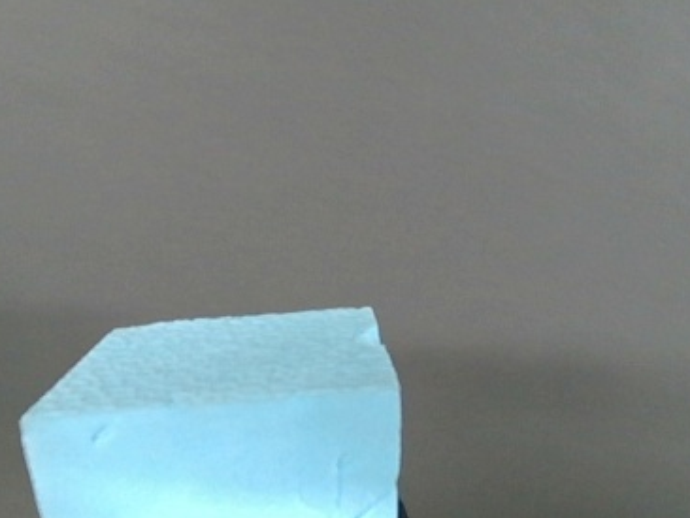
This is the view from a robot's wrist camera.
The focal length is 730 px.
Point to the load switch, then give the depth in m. I can't tell, because I don't see any load switch.
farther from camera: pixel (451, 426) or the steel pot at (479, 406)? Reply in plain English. I don't see the steel pot anywhere in the frame.
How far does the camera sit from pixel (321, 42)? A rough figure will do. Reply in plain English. From the viewpoint of this photo, pixel (321, 42) is 0.34 m away.
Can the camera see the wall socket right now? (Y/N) N.
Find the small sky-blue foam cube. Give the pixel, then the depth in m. (227, 488), 0.11 m
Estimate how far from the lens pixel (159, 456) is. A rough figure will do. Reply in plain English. The picture puts pixel (159, 456) at a depth of 0.11 m.
